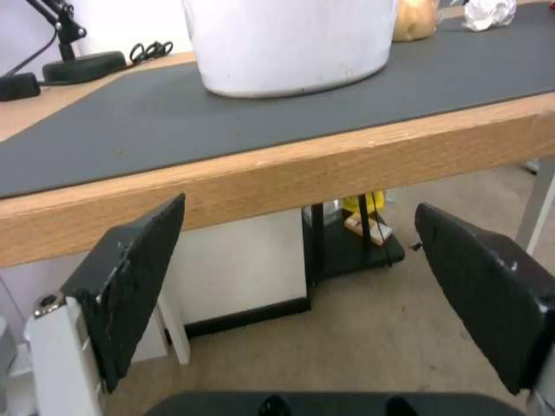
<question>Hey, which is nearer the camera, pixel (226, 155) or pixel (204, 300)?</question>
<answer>pixel (226, 155)</answer>
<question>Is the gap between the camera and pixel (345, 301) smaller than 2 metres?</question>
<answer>yep</answer>
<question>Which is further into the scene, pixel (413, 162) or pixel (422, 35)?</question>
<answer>pixel (422, 35)</answer>
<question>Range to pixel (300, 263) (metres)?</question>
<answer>1.053 metres</answer>
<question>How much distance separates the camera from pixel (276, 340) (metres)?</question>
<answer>1.016 metres</answer>
